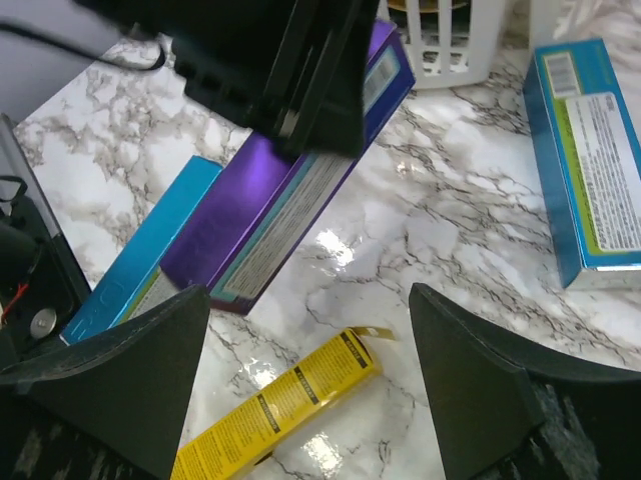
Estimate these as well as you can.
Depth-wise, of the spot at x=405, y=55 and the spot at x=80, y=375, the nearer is the spot at x=80, y=375.
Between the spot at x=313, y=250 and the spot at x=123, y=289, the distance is 15.5 cm.
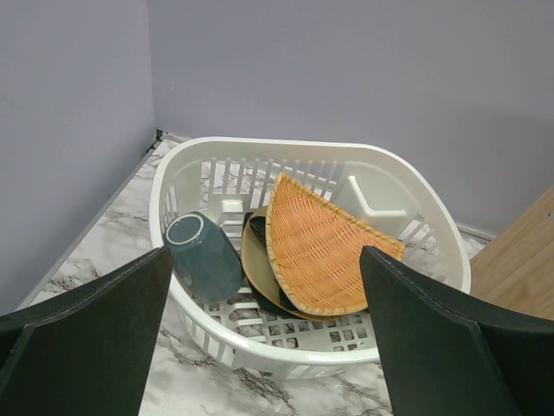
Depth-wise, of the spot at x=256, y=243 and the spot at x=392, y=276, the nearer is the spot at x=392, y=276.
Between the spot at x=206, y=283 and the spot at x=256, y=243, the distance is 10.9 cm.
